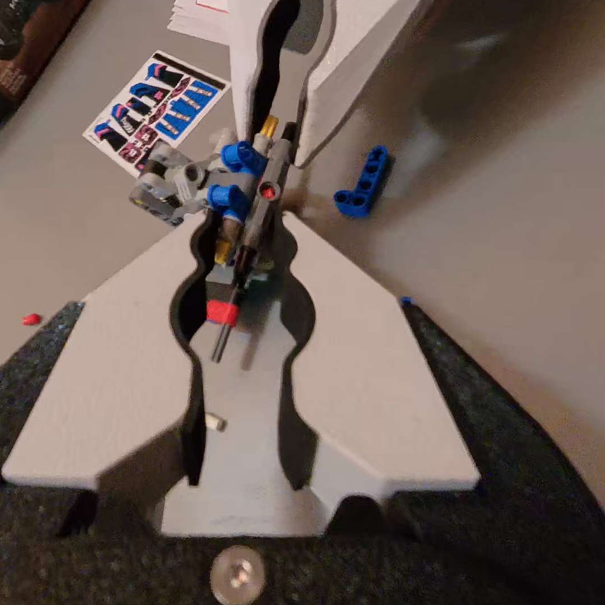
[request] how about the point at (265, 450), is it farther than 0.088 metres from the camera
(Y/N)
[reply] Y
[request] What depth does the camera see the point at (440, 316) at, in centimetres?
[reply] The depth is 17.5 centimetres.
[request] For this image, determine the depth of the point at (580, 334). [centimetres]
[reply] Approximately 16.0 centimetres.
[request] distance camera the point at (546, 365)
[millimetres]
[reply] About 160 millimetres.
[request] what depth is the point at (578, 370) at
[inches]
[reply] 6.2 inches, roughly.
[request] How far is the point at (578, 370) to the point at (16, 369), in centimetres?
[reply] My estimate is 15.8 centimetres.
